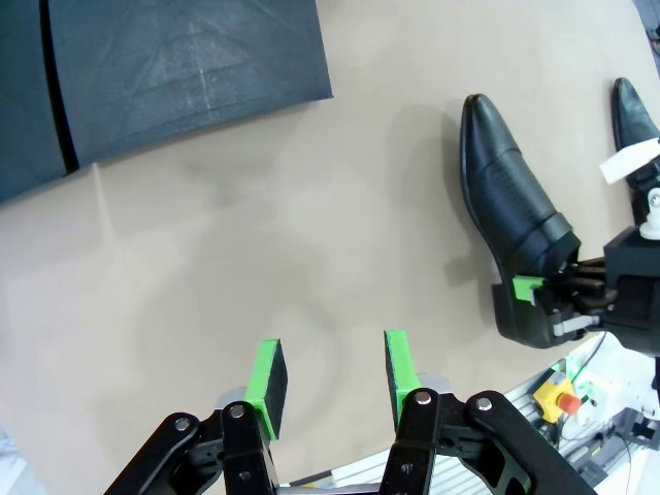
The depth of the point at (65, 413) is 31.3 cm.
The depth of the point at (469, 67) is 38.0 cm.
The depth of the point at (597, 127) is 44.5 cm.
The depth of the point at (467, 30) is 37.3 cm.
